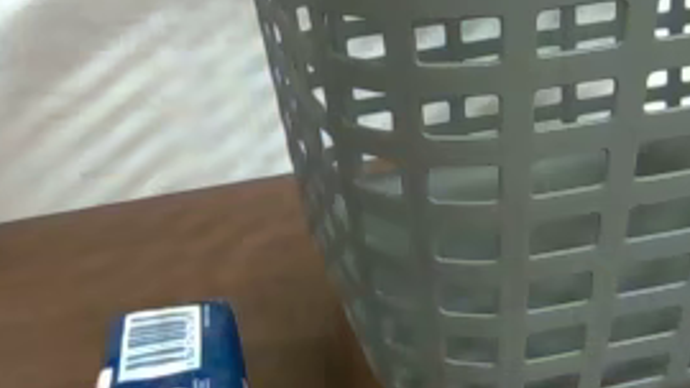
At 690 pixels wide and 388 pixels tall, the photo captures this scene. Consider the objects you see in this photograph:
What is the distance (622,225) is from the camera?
269 millimetres

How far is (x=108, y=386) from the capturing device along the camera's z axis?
0.29 meters

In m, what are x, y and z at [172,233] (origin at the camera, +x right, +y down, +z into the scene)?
(-0.117, 0.027, 0.559)

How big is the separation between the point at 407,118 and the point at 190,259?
311 mm

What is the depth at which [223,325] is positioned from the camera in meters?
0.32

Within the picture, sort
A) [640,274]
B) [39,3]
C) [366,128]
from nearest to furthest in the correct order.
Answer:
1. [366,128]
2. [640,274]
3. [39,3]

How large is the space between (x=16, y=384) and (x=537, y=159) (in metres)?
0.30

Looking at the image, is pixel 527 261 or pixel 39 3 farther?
pixel 39 3

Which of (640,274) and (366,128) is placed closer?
(366,128)

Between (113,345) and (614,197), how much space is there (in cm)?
19.0

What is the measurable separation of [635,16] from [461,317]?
112mm

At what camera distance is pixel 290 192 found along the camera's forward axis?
60.3cm

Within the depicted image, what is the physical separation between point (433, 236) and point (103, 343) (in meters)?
0.25

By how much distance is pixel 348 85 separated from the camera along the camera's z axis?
0.25 meters

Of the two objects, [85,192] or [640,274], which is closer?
[640,274]

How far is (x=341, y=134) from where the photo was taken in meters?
0.26

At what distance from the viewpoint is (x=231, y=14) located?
57.2 cm

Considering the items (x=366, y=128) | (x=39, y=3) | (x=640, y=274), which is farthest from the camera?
(x=39, y=3)

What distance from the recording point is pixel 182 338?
1.029 feet

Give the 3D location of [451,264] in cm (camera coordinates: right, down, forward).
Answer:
(3.4, 2.3, 27.1)

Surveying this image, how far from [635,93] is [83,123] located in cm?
42.9

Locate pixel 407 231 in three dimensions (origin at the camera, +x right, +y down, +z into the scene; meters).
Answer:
(0.020, 0.012, 0.270)

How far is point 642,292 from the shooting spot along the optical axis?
0.953 feet
